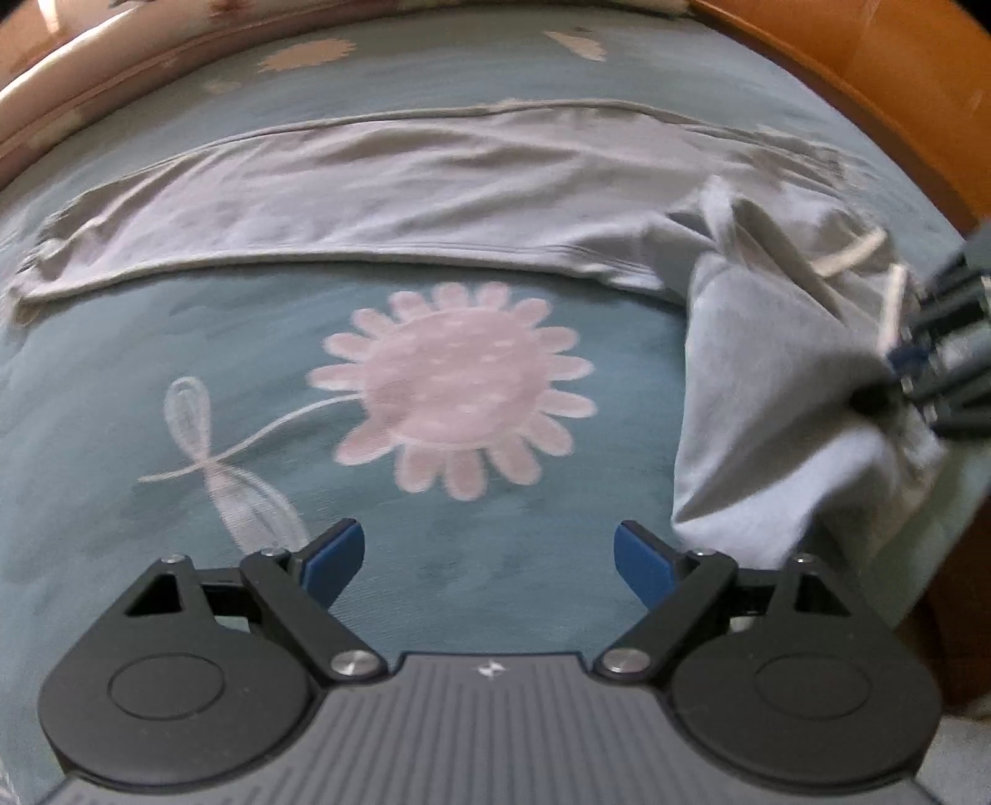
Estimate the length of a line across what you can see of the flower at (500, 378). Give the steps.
Real size ≈ 11.6 cm
Opposite edges: (364, 414), (580, 358)
Size in pixels = √((580 − 364)² + (414 − 358)²) = 223 px
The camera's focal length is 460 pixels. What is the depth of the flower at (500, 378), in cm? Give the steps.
Distance from the camera = focal length × real size ÷ size in pixels = 460 × 11.6 ÷ 223 = 23.9 cm
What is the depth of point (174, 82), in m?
0.452
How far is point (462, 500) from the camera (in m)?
0.206
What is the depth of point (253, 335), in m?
0.241
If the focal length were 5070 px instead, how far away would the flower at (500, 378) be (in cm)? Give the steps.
Distance from the camera = focal length × real size ÷ size in pixels = 5070 × 11.6 ÷ 223 = 263.7 cm
